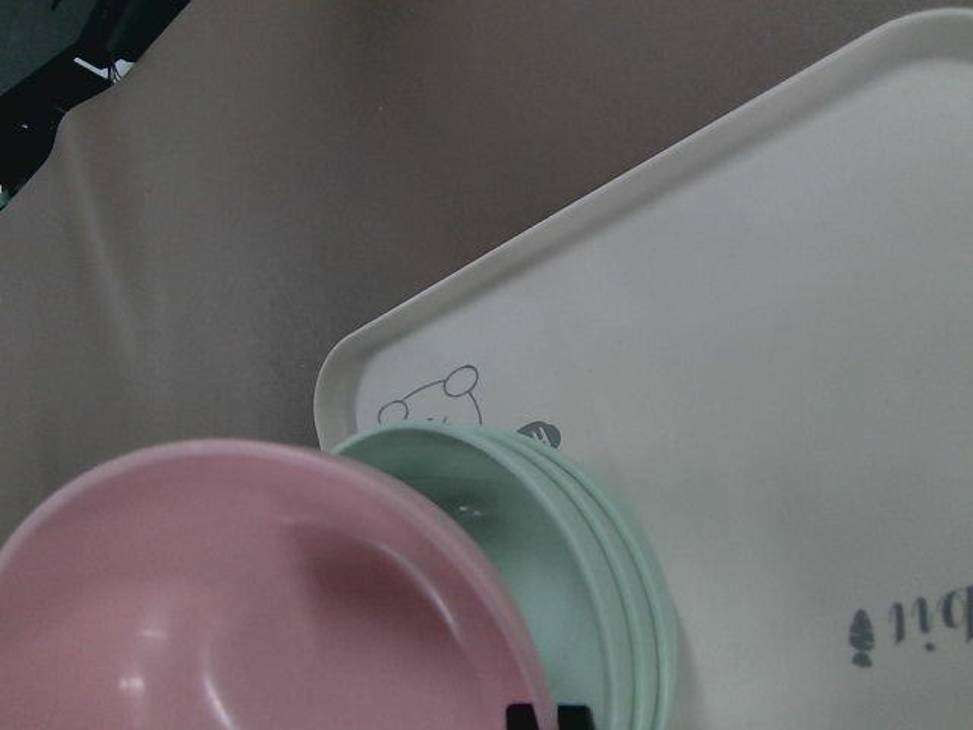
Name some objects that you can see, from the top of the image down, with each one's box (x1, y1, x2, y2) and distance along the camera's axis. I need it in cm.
- white tray: [315, 11, 973, 730]; 24.5 cm
- light green bowl: [334, 421, 634, 730]; 21.7 cm
- light green bowl: [491, 429, 678, 730]; 22.4 cm

